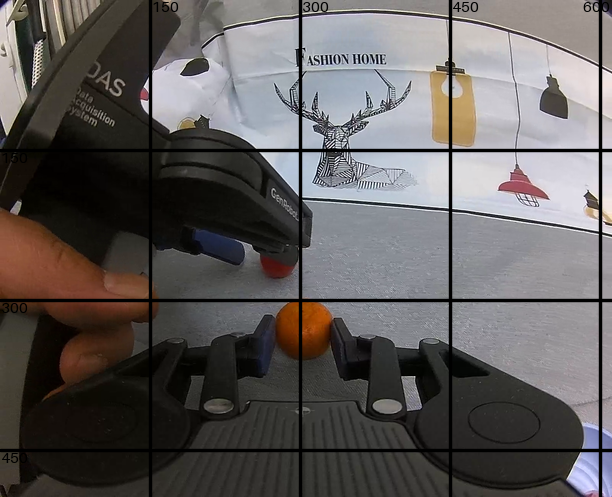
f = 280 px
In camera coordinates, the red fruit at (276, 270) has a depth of 22.4 cm.
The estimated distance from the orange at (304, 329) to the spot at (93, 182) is 10.7 cm.
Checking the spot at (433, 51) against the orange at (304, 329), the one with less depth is the orange at (304, 329).
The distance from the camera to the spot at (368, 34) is 30.0 cm.
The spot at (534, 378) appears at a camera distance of 13.4 cm.
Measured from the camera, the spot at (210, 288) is 23.6 cm away.
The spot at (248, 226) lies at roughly 11.8 cm from the camera.
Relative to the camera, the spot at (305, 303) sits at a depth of 14.2 cm.
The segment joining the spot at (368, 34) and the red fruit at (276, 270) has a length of 34.7 cm.
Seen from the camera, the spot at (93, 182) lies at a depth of 6.6 cm.
